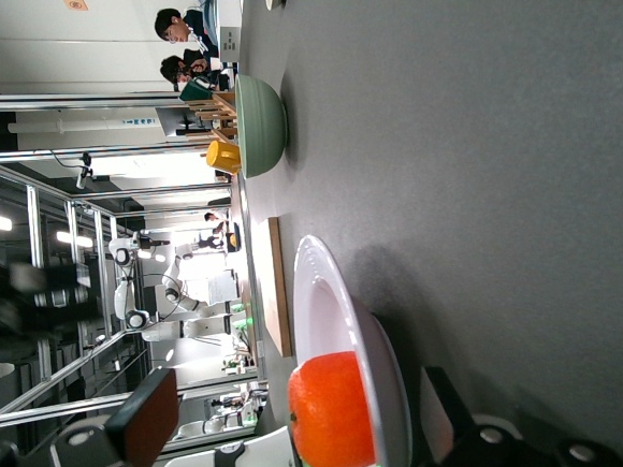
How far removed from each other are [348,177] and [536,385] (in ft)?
0.645

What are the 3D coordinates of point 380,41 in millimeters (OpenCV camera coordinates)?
(37, -103, 221)

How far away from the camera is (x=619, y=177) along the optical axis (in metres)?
0.096

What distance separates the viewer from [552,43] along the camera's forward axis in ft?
0.365

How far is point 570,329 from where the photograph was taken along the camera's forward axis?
11.4 centimetres

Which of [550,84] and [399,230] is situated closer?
[550,84]

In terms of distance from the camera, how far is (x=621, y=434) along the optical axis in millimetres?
102

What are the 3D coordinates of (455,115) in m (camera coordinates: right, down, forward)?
(0.056, -0.046, 0.160)

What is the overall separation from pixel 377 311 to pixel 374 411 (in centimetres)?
10.3

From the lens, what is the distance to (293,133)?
1.601ft

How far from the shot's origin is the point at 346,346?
0.313 meters

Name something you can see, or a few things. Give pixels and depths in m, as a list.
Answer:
- orange (333, 412): 0.215 m

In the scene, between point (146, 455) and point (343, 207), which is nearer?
point (146, 455)

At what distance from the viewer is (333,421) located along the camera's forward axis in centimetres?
21.4

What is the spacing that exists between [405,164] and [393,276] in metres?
0.065

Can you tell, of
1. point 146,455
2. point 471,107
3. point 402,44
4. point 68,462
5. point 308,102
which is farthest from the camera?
point 308,102

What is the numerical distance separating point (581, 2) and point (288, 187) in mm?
468

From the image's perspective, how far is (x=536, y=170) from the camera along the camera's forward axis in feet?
0.398
